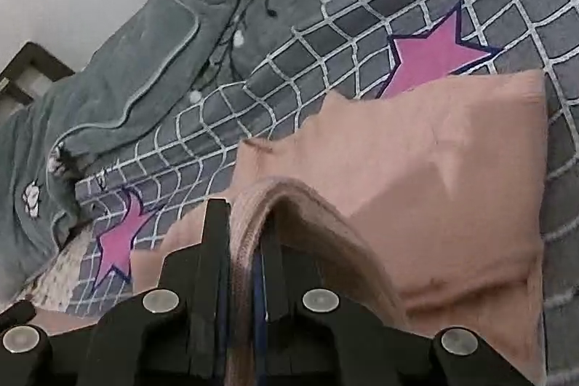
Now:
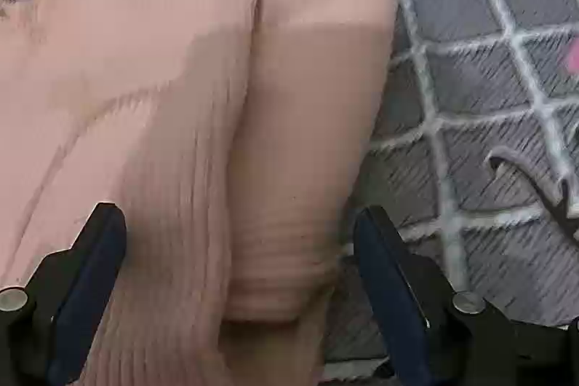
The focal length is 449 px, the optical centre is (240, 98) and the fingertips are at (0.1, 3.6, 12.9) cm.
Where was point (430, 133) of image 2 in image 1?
out of view
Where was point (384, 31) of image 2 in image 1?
[542, 103]
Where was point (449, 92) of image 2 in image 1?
out of view
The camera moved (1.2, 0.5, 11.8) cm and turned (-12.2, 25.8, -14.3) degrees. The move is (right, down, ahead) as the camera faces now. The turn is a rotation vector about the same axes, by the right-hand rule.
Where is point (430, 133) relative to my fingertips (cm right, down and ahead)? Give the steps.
Match in image 1: out of view, so can't triangulate
Depth ≈ 14.2 cm
Right of the camera ≈ 6.5 cm
Down from the camera ≈ 1.2 cm
Offset = (right, down, depth) − fingertips = (6.5, 1.2, 14.2) − (0.1, 3.6, 12.9) = (6.4, -2.4, 1.3) cm
Would the fingertips close on that exact spot? no
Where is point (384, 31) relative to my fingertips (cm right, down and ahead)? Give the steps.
Match in image 1: (542, 103)
Lens distortion: too large to triangulate
Depth ≈ 16.4 cm
Right of the camera ≈ 5.5 cm
Down from the camera ≈ -2.5 cm
Offset = (right, down, depth) − fingertips = (5.5, -2.5, 16.4) − (0.1, 3.6, 12.9) = (5.4, -6.1, 3.5) cm
Would the fingertips close on that exact spot? no
